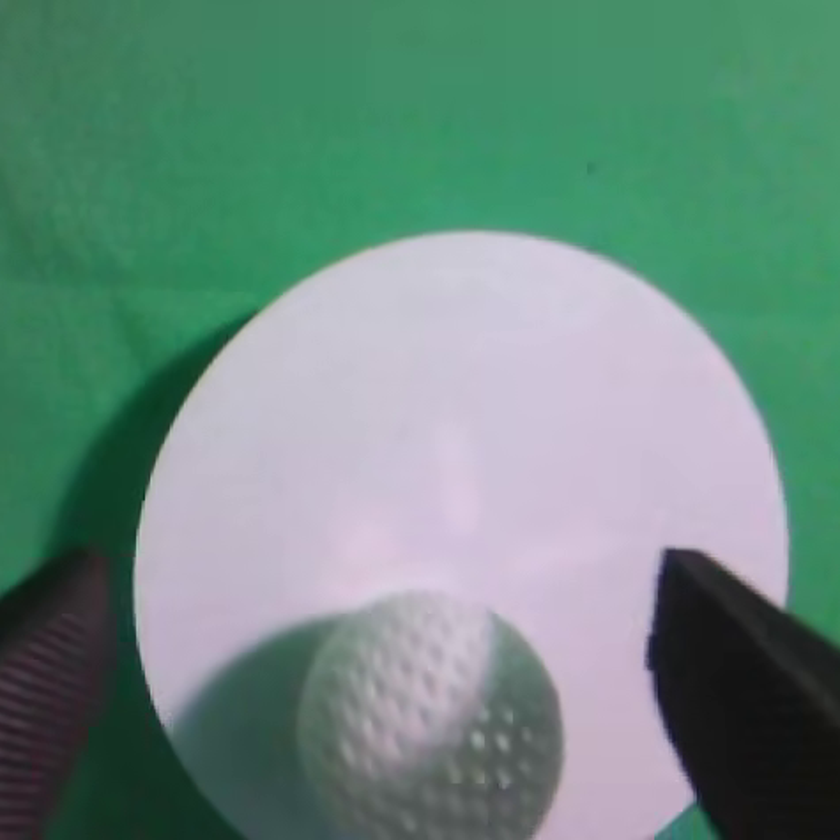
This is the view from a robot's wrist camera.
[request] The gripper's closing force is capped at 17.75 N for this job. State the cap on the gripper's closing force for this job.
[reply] The closing force is capped at 17.75 N.
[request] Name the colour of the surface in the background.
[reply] The background surface is green.
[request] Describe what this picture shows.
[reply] A pale, round, dimpled object sits near the lower edge of a white disc on a green surface, with dark gripper fingers at the left and right edges of the view.
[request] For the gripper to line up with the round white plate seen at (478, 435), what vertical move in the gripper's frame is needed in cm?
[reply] 0.3 up
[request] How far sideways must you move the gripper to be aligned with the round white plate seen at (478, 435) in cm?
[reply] 1.8 to the right
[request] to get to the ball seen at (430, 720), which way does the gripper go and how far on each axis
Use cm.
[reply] 0.6 to the right, 1.6 down, 0.2 back
